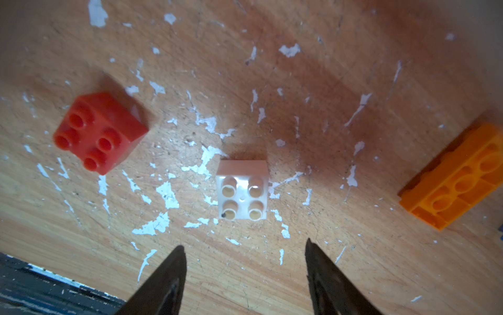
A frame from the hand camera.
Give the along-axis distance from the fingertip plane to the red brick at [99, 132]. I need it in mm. roughly 36 mm
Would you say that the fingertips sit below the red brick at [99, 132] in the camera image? yes
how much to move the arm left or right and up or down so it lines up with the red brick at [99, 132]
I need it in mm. left by 89 mm / up by 51 mm
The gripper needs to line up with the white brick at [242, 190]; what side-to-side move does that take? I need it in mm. left by 3 mm
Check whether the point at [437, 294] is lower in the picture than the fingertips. yes
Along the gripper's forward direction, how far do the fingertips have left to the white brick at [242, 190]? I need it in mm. roughly 28 mm
